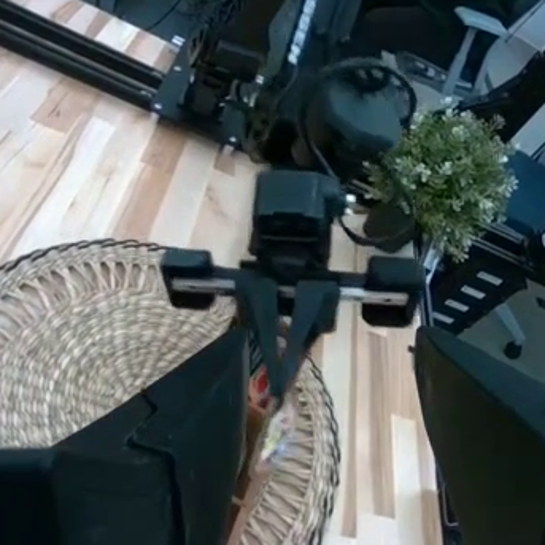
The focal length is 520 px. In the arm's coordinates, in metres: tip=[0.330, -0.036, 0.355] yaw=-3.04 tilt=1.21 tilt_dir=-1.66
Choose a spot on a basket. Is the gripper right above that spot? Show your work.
Basket: pixel (32, 347)
Spot straight below the gripper: below the image
Error right in the image ~ -0.090 m
Error up in the image ~ 0.203 m
Image right, in the arm's axes = (cos(yaw), sin(yaw)) = (cos(-3.04), sin(-3.04)) = (-0.995, -0.101)
Image up, in the arm's axes = (-sin(yaw), cos(yaw)) = (0.101, -0.995)
Move = error right * image right + error up * image up = -0.090 * (-0.995, -0.101) + 0.203 * (0.101, -0.995) = (0.110, -0.193) m
New position = tip + move = (0.330, -0.036) + (0.110, -0.193) = (0.440, -0.229) m
Distance to move = sqrt(0.110**2 + (-0.193)**2) = 0.222 m
Lined up (within 0.02 m)? 0.222 >= 0.02, so no
